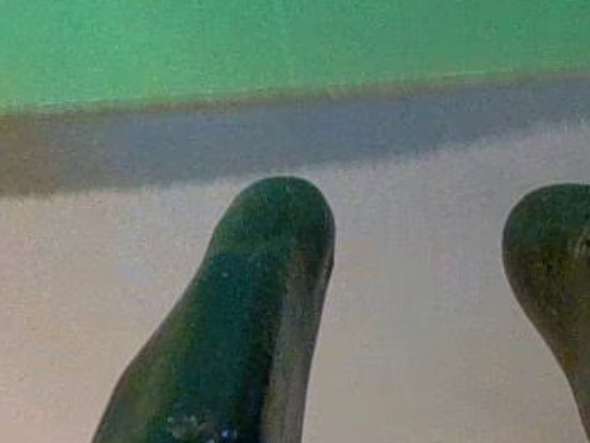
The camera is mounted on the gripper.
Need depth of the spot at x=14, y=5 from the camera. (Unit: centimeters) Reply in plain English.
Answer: 25.6 cm.
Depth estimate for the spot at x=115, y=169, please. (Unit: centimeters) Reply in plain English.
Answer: It's roughly 31.9 cm from the lens.
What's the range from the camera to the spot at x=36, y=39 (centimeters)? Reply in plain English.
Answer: Depth: 26.4 cm.
